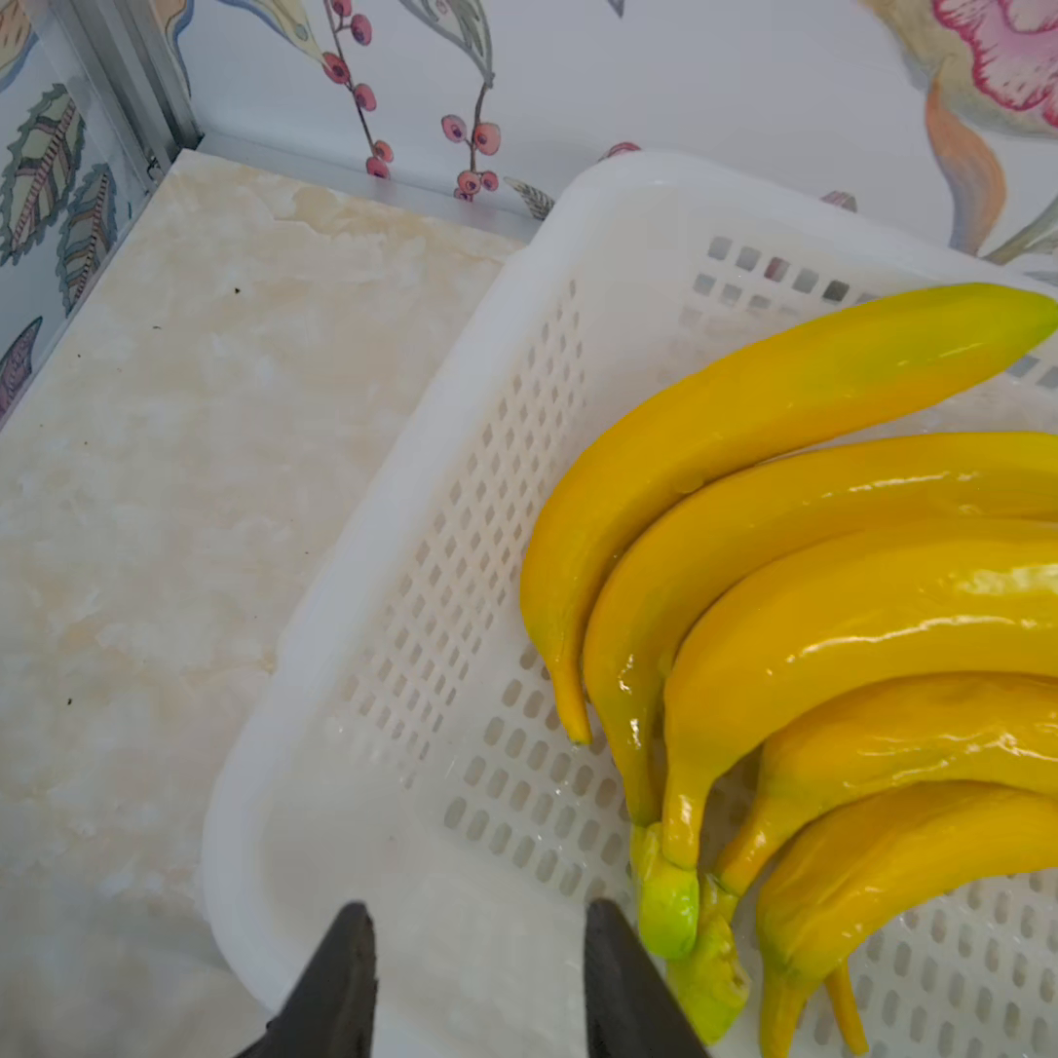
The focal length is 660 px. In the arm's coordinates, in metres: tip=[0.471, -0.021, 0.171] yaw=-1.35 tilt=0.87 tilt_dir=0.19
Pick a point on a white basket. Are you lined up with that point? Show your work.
White basket: pixel (475, 341)
Where the gripper would land if it went straight down: (472, 893)
Offset right in the picture ~ 0.001 m
Offset up in the picture ~ 0.144 m
Picture right, in the arm's axes = (cos(yaw), sin(yaw)) = (cos(-1.35), sin(-1.35)) = (0.219, -0.976)
Picture up, in the arm's axes = (-sin(yaw), cos(yaw)) = (0.976, 0.219)
Move = offset right * picture right + offset up * picture up = 0.001 * (0.219, -0.976) + 0.144 * (0.976, 0.219) = (0.141, 0.031) m
New position = tip + move = (0.471, -0.021) + (0.141, 0.031) = (0.612, 0.010) m
Length of the move = sqrt(0.141**2 + 0.031**2) = 0.144 m
Lined up (within 0.02 m)? 0.144 >= 0.02, so no
